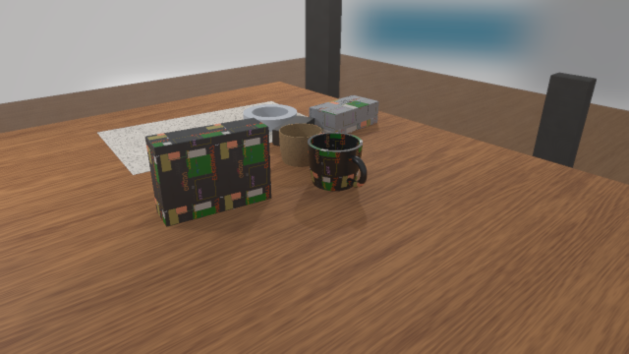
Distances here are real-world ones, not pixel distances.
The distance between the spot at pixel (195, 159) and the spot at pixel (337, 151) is 20 cm.
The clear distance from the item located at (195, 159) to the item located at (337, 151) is 7 cm.
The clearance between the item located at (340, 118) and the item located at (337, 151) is 15 cm.
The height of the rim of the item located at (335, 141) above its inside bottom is 6 cm.
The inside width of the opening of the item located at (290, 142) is 7 cm.
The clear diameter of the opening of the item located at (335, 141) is 7 cm.
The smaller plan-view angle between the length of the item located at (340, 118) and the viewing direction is 45 degrees.
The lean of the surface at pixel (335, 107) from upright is 90 degrees.
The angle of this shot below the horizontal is 25 degrees.
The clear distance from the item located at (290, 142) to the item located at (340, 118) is 9 cm.
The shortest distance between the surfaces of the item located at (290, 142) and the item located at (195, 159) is 9 cm.
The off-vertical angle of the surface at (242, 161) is 0 degrees.
